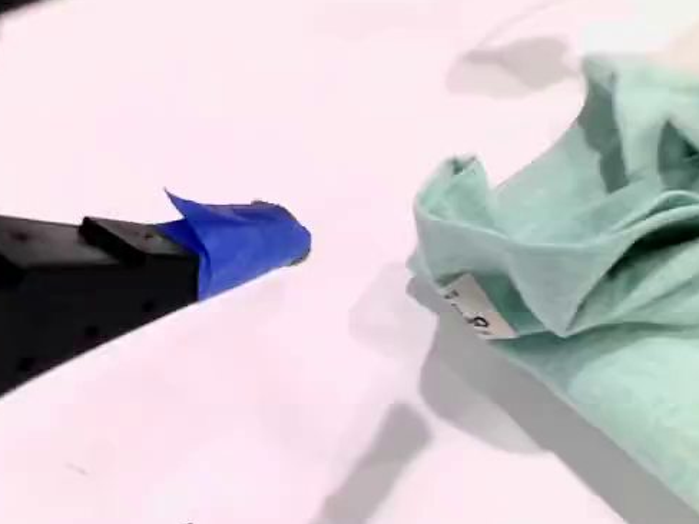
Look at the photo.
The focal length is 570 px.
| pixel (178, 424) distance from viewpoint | 19 cm |
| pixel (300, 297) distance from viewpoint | 20 cm |
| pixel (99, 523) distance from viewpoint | 18 cm |
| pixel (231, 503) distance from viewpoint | 16 cm |
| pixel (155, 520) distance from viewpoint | 17 cm |
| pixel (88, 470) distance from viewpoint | 19 cm |
